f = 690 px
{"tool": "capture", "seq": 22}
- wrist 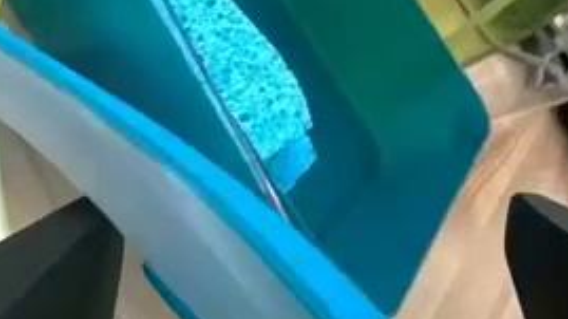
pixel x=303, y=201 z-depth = 0.344 meters
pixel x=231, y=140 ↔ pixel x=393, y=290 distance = 0.088 meters
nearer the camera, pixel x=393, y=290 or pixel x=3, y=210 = pixel x=3, y=210
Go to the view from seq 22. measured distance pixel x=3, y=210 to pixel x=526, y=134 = 0.522 meters
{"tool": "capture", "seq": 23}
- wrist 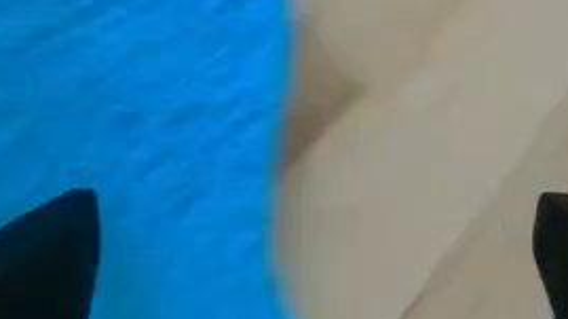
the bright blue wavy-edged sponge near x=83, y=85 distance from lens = 0.114 meters
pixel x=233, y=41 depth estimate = 0.124 meters
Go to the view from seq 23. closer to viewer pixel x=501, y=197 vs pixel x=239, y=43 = pixel x=239, y=43
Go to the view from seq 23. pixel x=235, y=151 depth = 0.129 meters
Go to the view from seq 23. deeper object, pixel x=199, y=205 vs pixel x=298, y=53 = pixel x=298, y=53
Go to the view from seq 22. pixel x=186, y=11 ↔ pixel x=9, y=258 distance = 0.213 meters
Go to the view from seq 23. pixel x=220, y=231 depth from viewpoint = 0.132 meters
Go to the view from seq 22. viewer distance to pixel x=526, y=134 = 0.595 meters
